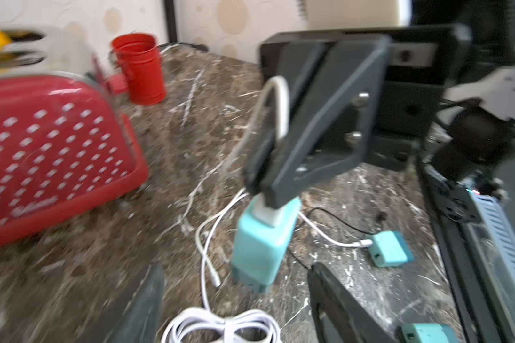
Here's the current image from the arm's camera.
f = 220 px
- If you stood beside the camera facing the same way as the lens, which side is the toaster at pixel <29, 158> on, left or right?
= left
- To keep the toaster at pixel <29, 158> from colliding with the teal charger at pixel <258, 252>, which sideways direction in the image should it not be moved, left or right?
= right
- Cutting a taut straight cable from the camera to each object, which object, the teal charger at pixel <258, 252> or the toaster at pixel <29, 158>, gets the shorter cable?
= the teal charger
